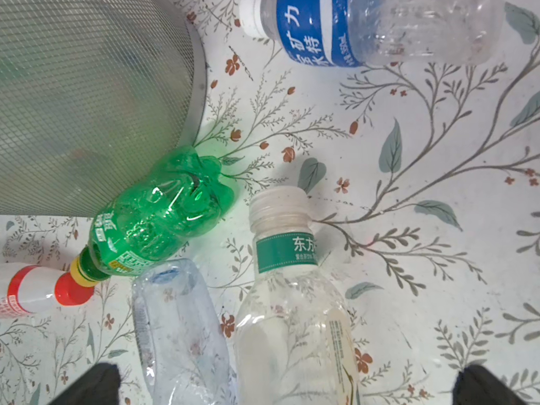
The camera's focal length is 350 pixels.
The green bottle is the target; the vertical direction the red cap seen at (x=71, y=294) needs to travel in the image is up.
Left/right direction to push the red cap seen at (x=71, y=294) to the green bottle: right.
